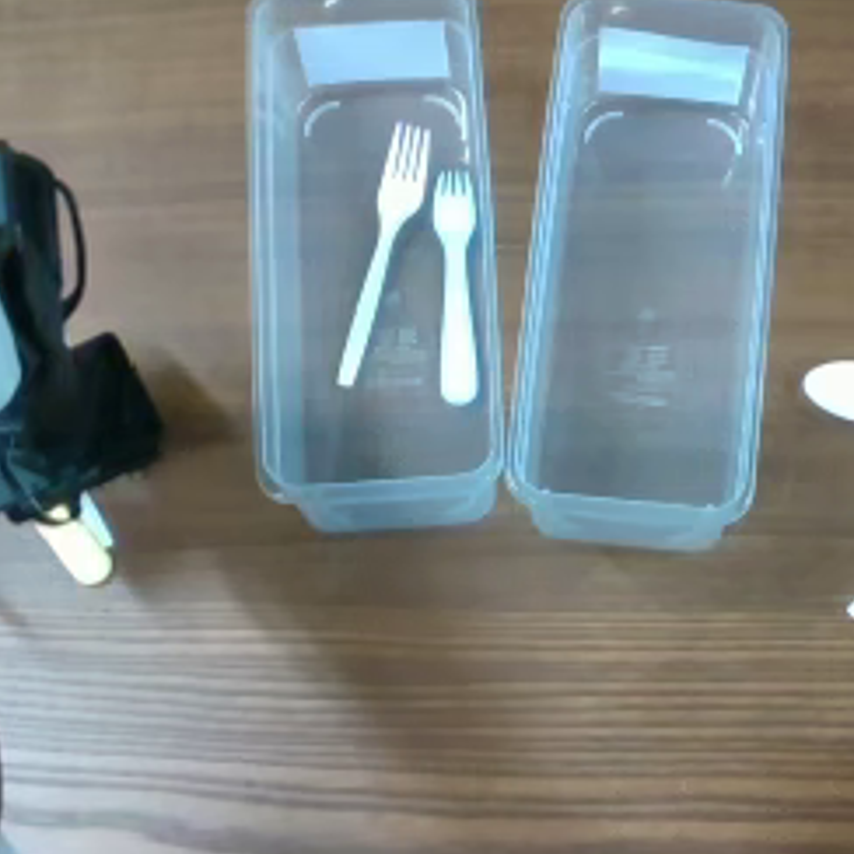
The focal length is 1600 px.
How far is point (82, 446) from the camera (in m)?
0.812
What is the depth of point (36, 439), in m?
0.782
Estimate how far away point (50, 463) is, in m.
0.808
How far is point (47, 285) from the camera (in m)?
0.703
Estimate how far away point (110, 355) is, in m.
0.843
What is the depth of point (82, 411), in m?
0.790
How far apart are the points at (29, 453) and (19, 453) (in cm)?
0.5
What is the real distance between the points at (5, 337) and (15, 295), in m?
0.029
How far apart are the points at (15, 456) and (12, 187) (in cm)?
13.5
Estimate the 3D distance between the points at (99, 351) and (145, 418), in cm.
4.5
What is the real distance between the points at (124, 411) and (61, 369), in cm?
9.0
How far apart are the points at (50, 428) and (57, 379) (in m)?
0.035
